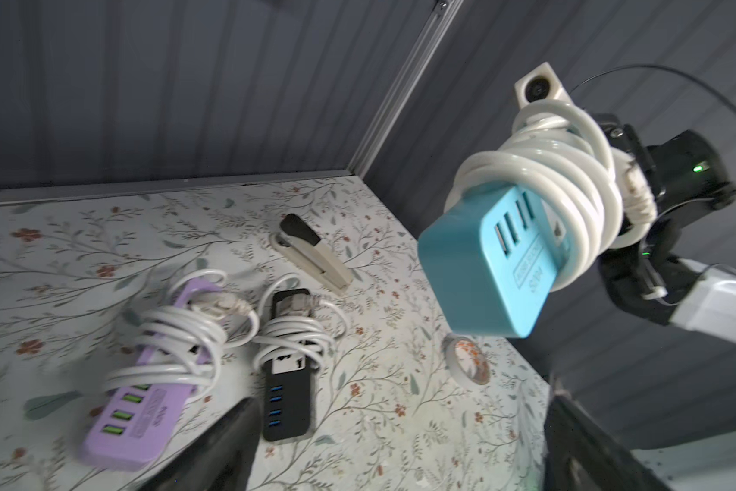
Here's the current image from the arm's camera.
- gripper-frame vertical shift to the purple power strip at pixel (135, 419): 12.3 cm down
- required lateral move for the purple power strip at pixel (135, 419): left
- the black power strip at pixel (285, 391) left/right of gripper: left
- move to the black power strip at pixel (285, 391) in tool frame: 12.3 cm left, 17.9 cm down, 14.8 cm forward
